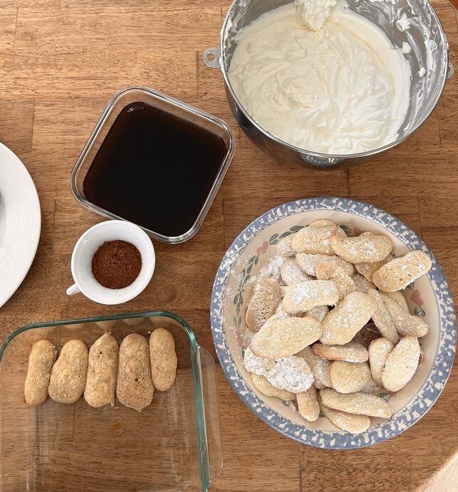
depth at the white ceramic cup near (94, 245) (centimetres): 79.8
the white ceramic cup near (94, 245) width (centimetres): 8.3
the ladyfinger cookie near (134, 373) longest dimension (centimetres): 7.8
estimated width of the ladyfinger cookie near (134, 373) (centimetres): 3.3
